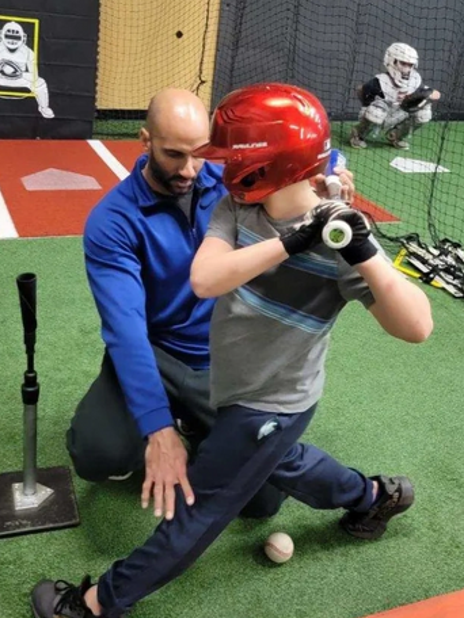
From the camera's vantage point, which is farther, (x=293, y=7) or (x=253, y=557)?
(x=293, y=7)

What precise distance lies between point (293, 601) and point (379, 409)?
48.1 inches

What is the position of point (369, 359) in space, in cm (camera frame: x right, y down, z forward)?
(69, 25, 382)

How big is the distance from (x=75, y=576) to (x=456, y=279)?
128 inches

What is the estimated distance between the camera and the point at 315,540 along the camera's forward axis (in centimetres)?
263

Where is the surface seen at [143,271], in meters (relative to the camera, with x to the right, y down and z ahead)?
(-0.29, -0.12, 2.46)

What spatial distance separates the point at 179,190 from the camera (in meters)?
2.33

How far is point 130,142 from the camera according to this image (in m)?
7.59

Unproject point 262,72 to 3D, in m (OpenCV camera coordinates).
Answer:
(0.37, -2.87, 8.96)

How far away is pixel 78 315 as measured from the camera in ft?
13.1

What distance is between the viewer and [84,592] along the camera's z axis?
210cm

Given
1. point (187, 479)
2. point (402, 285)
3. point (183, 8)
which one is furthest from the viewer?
point (183, 8)

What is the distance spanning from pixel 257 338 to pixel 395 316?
15.2 inches

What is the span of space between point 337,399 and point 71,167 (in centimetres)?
395

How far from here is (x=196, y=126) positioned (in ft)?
6.98

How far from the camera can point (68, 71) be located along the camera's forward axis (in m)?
7.16

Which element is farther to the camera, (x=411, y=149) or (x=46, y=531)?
(x=411, y=149)

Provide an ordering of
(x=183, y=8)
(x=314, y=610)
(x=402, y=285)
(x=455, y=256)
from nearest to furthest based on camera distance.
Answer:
(x=402, y=285)
(x=314, y=610)
(x=455, y=256)
(x=183, y=8)

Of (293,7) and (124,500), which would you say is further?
(293,7)

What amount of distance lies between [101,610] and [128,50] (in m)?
7.13

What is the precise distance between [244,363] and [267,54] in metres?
7.74

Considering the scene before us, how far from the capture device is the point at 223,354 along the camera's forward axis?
1.88 metres

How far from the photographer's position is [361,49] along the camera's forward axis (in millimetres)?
9387
